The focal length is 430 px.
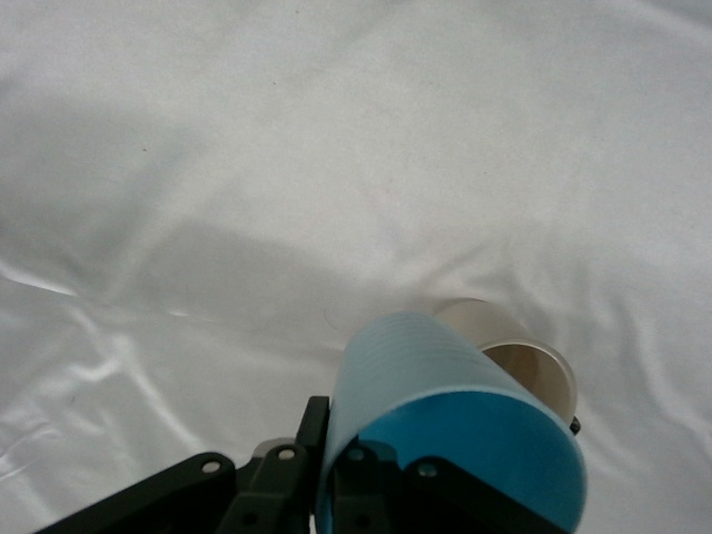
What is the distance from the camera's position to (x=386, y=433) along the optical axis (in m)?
0.197

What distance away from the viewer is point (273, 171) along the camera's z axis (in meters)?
0.309

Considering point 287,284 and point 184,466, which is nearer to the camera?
point 184,466

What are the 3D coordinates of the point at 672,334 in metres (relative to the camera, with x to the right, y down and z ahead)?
(0.263, 0.053, 0.359)

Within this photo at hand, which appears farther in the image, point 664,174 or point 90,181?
point 664,174

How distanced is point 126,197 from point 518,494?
30.4cm

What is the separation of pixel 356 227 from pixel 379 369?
0.197m

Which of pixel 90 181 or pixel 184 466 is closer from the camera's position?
pixel 184 466

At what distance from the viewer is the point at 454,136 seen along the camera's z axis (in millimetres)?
309

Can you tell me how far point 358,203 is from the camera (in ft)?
1.044

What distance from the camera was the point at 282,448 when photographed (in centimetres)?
12.0

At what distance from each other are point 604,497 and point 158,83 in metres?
0.511

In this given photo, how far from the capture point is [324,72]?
0.294 m

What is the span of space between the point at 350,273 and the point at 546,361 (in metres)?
0.151

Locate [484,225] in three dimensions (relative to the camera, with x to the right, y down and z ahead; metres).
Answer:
(0.095, -0.035, 0.328)

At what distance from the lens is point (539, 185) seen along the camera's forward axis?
0.322 meters

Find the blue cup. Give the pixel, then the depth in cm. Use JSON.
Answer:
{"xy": [445, 424], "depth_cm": 19.3}

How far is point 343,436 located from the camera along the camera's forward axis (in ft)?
0.391
